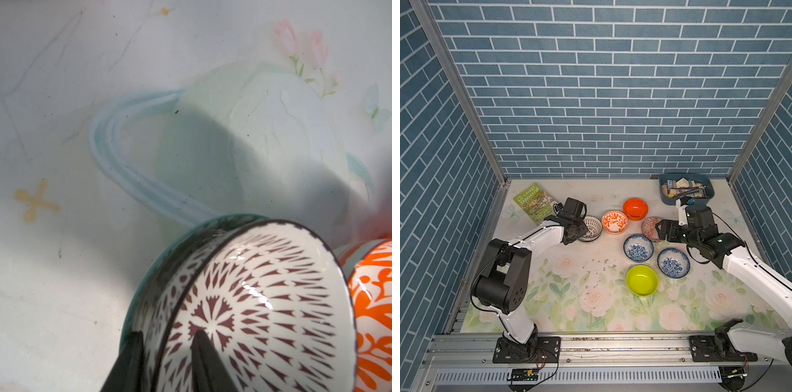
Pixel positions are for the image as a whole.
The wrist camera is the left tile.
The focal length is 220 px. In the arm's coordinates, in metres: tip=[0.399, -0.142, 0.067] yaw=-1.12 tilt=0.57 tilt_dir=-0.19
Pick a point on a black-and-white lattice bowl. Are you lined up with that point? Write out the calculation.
Black-and-white lattice bowl: at (251, 305)
Going straight down, the gripper lands at: (137, 287)
Error right in the picture ≈ 0.069 m
Error up in the picture ≈ -0.010 m
Picture right, in the arm's axes = (cos(yaw), sin(yaw)) = (cos(-1.12), sin(-1.12)) = (0.436, -0.900)
Picture up, in the arm's axes = (-sin(yaw), cos(yaw)) = (0.900, 0.436)
Move = error right × picture right + error up × picture up = 0.069 × (0.436, -0.900) + (-0.010) × (0.900, 0.436) = (0.021, -0.066) m
Target = tip + move = (0.399, -0.142) + (0.021, -0.066) = (0.420, -0.208) m
Distance to move = √(0.021² + (-0.066)²) = 0.069 m
Lined up (within 0.02 m)? 0.069 ≥ 0.02, so no
